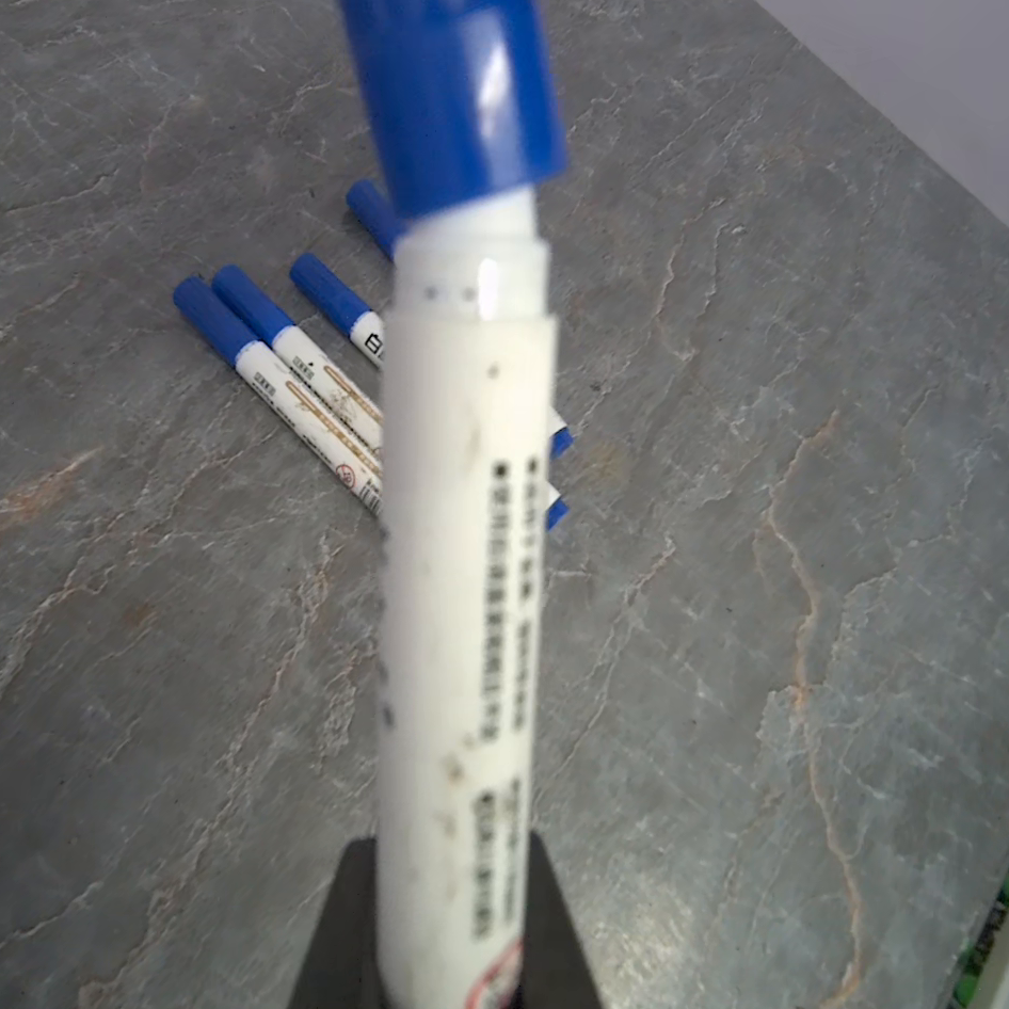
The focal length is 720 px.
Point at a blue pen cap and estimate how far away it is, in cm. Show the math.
Location: (224, 330)
Edge pixels: (179, 284), (242, 349)
Size in pixels = √((242 - 179)² + (349 - 284)²) = 91 px
Actual size ≈ 3.3 cm
Depth = focal length × actual size / size in pixels = 720 × 3.3 / 91 = 26.1 cm
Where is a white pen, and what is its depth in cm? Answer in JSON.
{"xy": [331, 441], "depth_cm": 24.8}
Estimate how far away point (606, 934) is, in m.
0.213
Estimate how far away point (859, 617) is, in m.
0.285
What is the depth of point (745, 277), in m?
0.357
